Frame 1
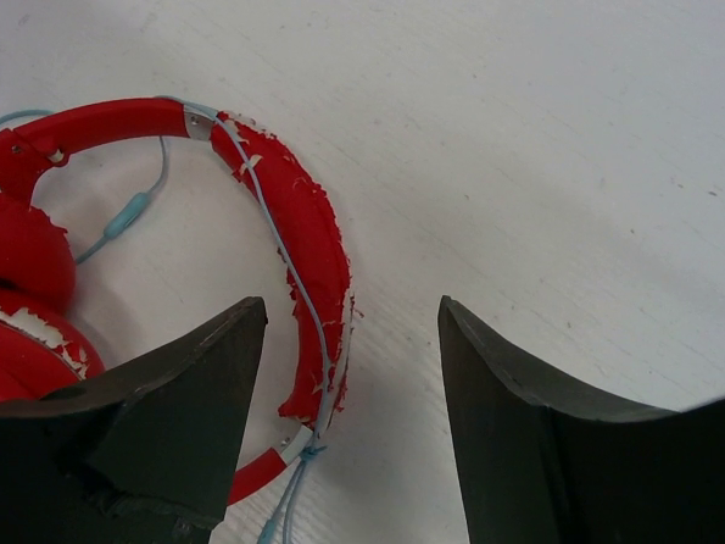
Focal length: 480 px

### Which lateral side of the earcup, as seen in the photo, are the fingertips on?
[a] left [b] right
[b] right

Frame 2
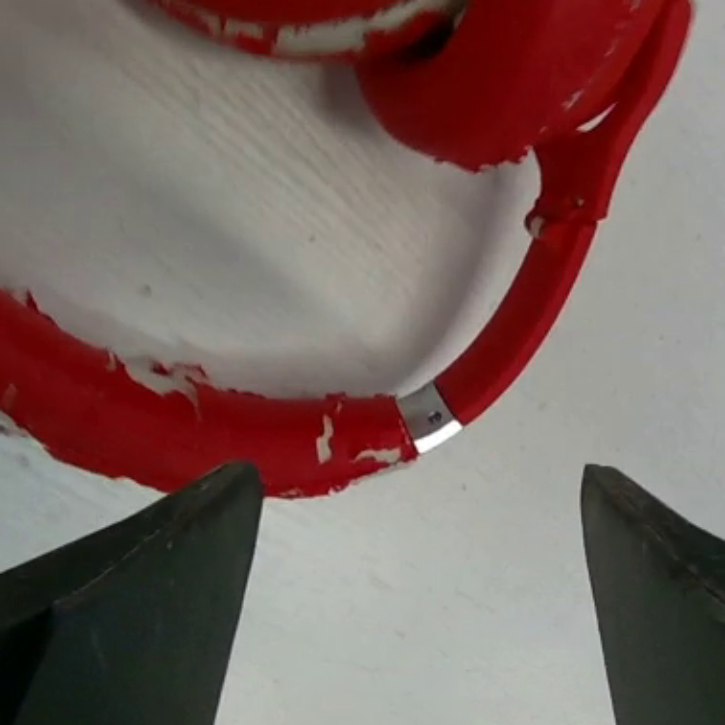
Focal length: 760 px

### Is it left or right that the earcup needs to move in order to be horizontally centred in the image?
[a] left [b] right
[a] left

